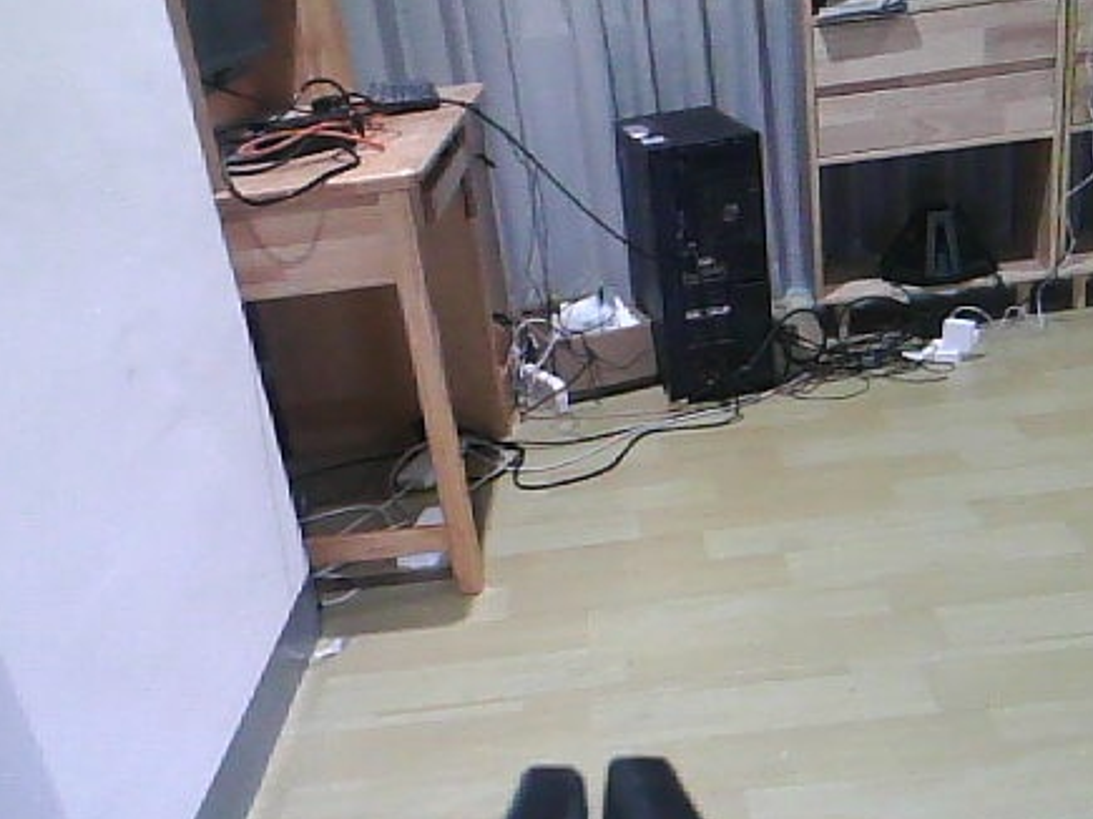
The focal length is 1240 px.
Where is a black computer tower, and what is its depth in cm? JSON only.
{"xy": [687, 164], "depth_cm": 267.3}
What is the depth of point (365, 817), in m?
1.646
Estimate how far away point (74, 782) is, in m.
1.244
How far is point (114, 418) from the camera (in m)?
1.418
